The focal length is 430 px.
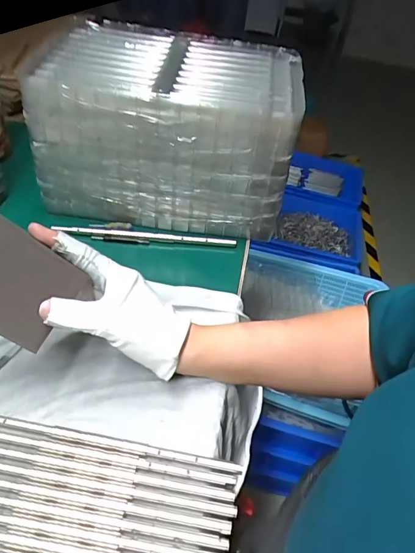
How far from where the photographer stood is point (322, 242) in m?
1.45

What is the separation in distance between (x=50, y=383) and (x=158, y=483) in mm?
125

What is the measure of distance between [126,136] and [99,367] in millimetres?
222

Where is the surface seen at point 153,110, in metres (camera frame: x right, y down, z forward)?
(-0.052, -0.158, 0.406)

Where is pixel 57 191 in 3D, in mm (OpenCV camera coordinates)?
(-169, -95, 478)

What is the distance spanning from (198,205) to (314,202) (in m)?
1.20

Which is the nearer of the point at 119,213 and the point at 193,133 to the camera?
the point at 193,133

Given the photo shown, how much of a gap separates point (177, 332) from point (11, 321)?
12.2cm

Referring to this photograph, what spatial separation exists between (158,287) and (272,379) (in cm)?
14.3

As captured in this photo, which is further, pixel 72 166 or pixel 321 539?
pixel 72 166

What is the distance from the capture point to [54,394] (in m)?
0.35

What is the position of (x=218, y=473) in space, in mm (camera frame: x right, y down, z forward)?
(8, 144, 312)

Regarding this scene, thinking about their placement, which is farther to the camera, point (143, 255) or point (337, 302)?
point (337, 302)

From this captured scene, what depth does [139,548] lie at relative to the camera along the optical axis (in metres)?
0.28

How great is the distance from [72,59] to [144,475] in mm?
394

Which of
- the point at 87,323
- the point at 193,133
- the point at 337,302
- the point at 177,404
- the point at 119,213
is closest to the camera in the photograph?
the point at 87,323

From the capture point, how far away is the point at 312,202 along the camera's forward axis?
1579mm

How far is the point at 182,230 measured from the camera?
20.01 inches

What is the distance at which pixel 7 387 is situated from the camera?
351mm

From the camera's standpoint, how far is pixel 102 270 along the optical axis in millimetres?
320

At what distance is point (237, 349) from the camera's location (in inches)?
13.60

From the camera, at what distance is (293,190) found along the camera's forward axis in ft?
5.13

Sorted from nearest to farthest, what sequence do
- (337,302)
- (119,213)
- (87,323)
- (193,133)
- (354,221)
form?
(87,323) → (193,133) → (119,213) → (337,302) → (354,221)
